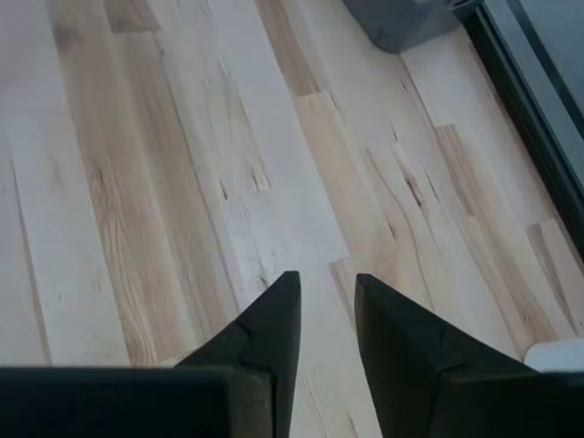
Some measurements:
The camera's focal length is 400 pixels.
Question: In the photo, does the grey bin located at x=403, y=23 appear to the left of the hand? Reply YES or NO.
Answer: NO.

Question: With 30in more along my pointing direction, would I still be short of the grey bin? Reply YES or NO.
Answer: NO.

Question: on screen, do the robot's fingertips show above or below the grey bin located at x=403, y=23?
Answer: Below.

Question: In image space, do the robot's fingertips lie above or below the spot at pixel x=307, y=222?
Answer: Below.

